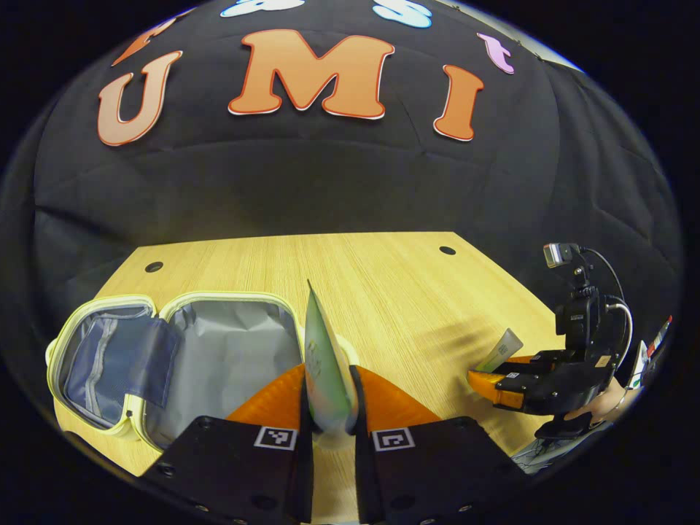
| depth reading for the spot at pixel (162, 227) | 21 in |
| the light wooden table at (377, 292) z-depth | 20 in |
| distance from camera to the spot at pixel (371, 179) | 25 in |
